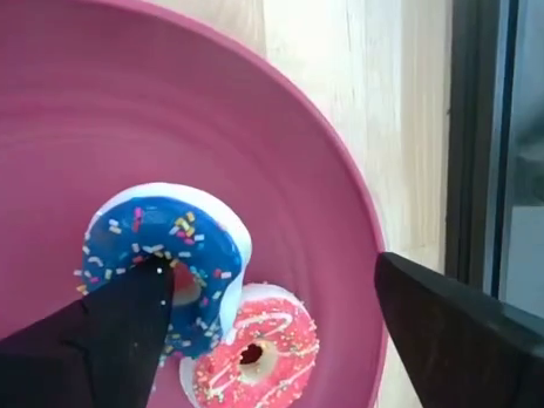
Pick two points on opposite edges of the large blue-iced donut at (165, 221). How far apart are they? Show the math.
Actual size ≈ 4.4 cm
Opposite edges: (101, 207), (236, 309)
Apparent size = √((236 - 101)² + (309 - 207)²) = 169 px
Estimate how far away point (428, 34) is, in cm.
17.1
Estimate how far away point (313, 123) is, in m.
0.115
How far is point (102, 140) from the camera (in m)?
0.104
